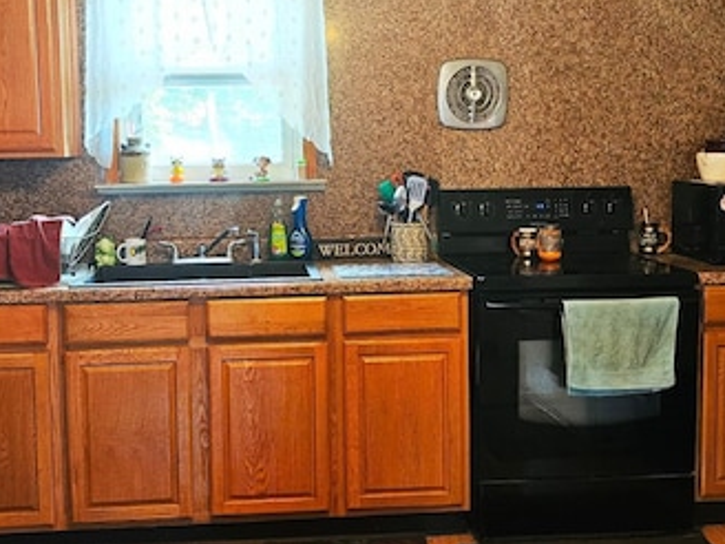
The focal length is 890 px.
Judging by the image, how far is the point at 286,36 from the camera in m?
3.41

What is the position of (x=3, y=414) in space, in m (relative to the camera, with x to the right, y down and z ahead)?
(-1.16, 0.46, 2.84)

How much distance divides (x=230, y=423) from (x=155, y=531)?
0.47 meters

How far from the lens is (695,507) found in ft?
10.6

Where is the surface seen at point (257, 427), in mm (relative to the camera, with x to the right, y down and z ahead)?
(-351, 513, 2980)

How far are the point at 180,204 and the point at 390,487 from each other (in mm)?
1335

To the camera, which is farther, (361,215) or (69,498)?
(361,215)

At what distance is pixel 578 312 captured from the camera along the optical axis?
118 inches

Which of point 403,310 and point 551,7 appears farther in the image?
point 551,7

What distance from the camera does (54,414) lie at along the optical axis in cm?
287

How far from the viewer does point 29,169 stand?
3.35 m

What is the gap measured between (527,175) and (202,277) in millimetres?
1364

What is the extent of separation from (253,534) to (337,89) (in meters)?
1.68

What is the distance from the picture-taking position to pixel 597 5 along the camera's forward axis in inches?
141

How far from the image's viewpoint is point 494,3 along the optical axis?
353 cm

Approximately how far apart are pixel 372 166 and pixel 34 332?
1449 millimetres

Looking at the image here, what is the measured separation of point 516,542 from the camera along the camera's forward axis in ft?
10.1

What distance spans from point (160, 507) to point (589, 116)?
2218 mm

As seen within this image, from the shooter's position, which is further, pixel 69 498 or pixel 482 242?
pixel 482 242

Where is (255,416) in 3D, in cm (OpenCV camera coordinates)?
(-36, 48, 297)

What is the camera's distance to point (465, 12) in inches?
139
